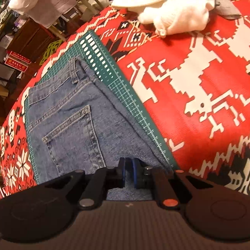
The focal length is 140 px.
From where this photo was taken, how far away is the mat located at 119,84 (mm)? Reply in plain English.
The mat located at 119,84 lies at roughly 215 millimeters from the camera.
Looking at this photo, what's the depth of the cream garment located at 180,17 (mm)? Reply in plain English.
The camera sees the cream garment located at 180,17 at a depth of 141 millimeters.
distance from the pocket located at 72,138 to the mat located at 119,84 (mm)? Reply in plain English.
A string stretched from the pocket located at 72,138 to the mat located at 119,84 would measure 111 millimeters.
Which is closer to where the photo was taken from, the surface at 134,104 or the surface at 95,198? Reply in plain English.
Looking at the surface at 134,104 and the surface at 95,198, the camera sits closer to the surface at 95,198.
